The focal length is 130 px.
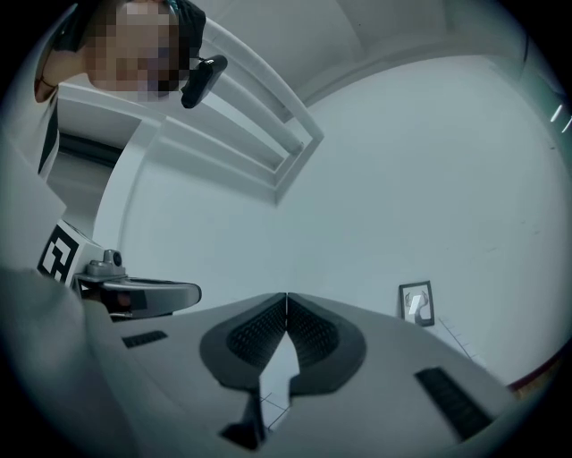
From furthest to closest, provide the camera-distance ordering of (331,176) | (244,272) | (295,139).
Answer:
(295,139)
(331,176)
(244,272)

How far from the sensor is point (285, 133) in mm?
874

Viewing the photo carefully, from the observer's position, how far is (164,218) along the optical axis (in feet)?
1.613

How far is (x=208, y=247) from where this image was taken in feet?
2.015

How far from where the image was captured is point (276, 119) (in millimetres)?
788

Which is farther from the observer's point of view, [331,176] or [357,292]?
[331,176]

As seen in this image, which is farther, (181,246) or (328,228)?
(328,228)

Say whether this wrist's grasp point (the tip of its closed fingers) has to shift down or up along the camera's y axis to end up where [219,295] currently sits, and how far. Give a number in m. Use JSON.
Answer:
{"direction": "down", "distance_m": 0.286}

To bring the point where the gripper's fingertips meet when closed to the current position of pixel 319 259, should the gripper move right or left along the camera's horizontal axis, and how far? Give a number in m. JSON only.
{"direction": "right", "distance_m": 0.194}

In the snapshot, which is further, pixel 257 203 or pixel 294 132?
pixel 294 132

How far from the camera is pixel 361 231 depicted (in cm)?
64.3

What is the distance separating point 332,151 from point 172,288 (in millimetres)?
1030

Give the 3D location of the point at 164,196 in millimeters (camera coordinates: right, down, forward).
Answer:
(-587, -144, 510)

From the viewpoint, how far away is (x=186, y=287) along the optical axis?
114 mm

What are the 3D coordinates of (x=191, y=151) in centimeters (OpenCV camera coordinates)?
(-58.1, -45.5, 66.1)

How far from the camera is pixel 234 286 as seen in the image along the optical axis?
0.650m

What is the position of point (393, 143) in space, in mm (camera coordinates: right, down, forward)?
(614, -477, 586)

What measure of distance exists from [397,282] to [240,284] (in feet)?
2.551

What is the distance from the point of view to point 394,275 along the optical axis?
1.649ft

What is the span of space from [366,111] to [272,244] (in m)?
1.188

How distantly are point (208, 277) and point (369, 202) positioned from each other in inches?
35.05

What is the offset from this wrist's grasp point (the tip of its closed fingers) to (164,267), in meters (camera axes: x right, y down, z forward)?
(-0.511, 0.122, 0.332)

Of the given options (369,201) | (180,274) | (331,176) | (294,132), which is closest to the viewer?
(180,274)

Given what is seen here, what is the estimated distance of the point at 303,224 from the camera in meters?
0.875

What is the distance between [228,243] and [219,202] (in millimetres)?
245

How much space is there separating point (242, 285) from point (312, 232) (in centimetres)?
51.2

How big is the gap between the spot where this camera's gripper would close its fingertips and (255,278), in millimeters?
719
